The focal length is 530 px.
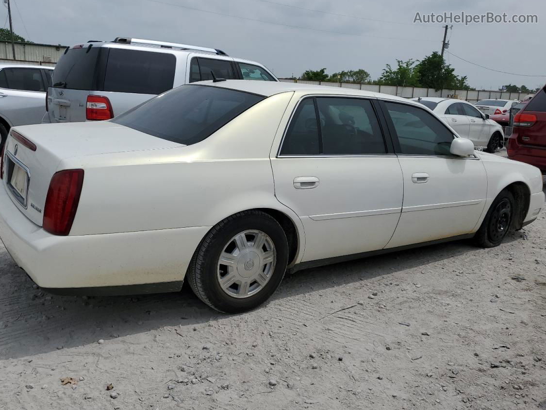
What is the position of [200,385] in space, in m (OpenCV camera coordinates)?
(-0.40, 0.99, 2.88)

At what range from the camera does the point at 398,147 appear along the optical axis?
14.7ft

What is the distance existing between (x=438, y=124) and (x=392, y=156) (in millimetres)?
881

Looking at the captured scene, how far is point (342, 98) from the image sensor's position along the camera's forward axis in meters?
4.28

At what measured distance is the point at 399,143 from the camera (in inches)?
178

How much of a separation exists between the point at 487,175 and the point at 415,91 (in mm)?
47673

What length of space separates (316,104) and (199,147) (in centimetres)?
112

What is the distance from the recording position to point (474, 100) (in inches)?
2057

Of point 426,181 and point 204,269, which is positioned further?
point 426,181

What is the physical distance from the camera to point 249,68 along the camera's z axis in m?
8.77

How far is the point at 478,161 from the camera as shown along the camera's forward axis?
5189 mm

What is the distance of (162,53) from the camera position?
7676 millimetres

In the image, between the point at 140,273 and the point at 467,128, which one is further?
the point at 467,128

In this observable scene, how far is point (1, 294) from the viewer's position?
3.72m

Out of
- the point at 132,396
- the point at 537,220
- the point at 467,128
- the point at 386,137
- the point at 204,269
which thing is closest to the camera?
the point at 132,396

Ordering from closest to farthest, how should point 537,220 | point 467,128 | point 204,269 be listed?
1. point 204,269
2. point 537,220
3. point 467,128

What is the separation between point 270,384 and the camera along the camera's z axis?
9.66 ft

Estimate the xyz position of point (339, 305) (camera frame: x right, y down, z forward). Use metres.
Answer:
(0.50, 0.77, 4.02)

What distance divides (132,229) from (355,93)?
89.8 inches

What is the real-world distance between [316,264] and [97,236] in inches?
69.6

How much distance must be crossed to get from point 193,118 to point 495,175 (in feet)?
10.5

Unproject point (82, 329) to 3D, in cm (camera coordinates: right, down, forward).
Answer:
(-123, 80, 337)

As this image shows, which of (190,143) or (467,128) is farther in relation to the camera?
(467,128)
